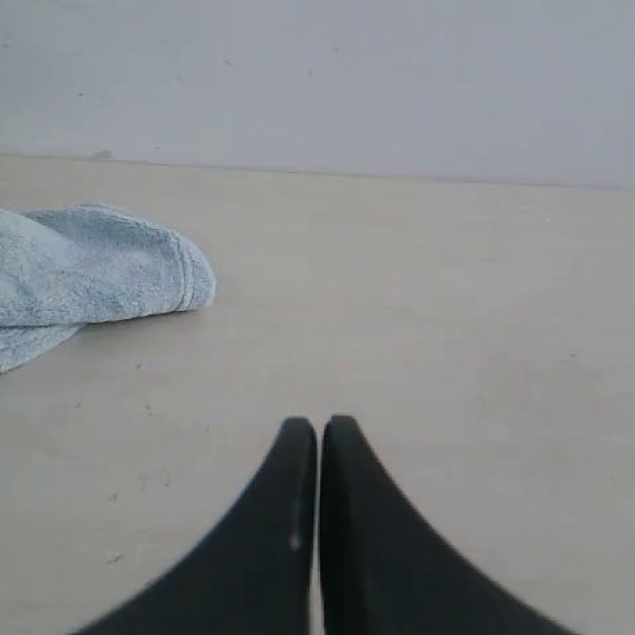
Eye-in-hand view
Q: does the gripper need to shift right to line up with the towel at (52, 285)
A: no
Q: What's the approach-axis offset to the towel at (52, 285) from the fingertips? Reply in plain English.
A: 10.9 inches more.
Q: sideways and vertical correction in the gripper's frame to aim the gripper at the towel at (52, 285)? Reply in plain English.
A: It's 6.5 inches to the left and 2.6 inches down in the gripper's frame.
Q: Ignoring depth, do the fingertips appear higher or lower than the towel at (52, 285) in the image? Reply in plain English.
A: The fingertips are lower in the image.
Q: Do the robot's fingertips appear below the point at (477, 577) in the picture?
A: No.
